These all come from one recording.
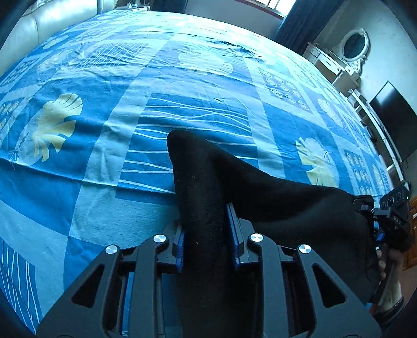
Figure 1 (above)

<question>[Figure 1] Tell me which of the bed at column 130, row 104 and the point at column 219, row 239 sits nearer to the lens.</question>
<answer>The point at column 219, row 239</answer>
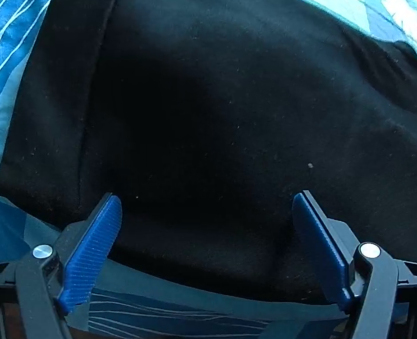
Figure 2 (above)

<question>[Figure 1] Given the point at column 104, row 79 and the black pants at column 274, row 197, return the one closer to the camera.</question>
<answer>The black pants at column 274, row 197</answer>
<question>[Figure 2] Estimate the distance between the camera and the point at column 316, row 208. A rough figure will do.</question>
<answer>98 mm</answer>
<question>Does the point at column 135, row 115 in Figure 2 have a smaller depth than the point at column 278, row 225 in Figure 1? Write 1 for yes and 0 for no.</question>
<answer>1</answer>
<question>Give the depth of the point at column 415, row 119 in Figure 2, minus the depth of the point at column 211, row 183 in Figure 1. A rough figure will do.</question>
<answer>72 mm</answer>
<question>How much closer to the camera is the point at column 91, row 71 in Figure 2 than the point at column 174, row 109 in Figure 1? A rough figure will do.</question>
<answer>81 mm</answer>
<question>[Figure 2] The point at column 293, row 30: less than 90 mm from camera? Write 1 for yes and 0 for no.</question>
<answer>0</answer>
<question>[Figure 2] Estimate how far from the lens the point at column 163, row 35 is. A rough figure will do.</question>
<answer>120 mm</answer>
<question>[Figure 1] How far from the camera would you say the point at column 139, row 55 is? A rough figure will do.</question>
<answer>259 mm</answer>
